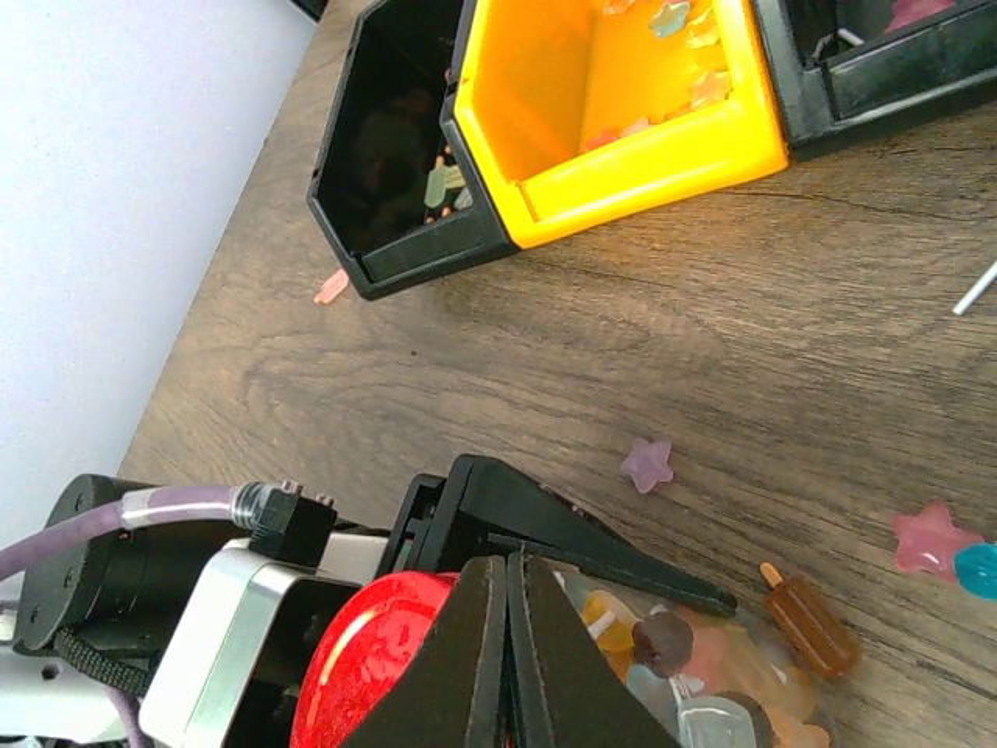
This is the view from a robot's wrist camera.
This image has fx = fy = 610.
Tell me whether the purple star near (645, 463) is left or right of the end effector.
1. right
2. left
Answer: 1
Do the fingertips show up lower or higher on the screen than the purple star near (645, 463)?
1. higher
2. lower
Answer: 2
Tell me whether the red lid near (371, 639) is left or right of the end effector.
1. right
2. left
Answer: 2
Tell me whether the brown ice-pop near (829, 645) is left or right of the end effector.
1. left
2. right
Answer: 2
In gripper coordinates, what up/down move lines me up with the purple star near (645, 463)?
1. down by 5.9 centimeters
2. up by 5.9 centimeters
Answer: 1
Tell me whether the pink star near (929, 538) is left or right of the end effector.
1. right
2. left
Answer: 1
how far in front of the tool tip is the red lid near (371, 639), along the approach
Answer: 1.0 centimeters
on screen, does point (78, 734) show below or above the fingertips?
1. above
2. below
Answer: 2
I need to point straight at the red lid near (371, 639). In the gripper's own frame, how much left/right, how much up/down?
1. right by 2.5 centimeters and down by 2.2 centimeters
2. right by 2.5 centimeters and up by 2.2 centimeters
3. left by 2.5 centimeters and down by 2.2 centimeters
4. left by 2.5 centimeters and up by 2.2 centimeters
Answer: 3
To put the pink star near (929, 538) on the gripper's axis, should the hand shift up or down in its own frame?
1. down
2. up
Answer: 1
